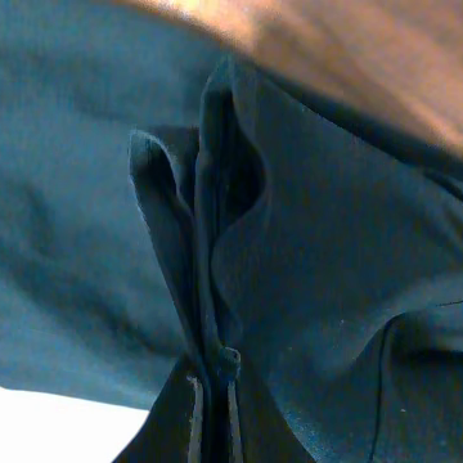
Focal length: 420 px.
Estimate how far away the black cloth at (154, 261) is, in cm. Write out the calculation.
Real span: about 19.4 cm
Endpoints: (112, 402), (218, 49)
Span in the image = sqrt((218 - 112)^2 + (402 - 49)^2) = 369 px
Distance = focal length * real span / span in the image = 420 * 19.4 / 369 = 22.1 cm
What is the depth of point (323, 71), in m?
0.195
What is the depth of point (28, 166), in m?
0.198
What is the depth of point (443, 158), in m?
0.209
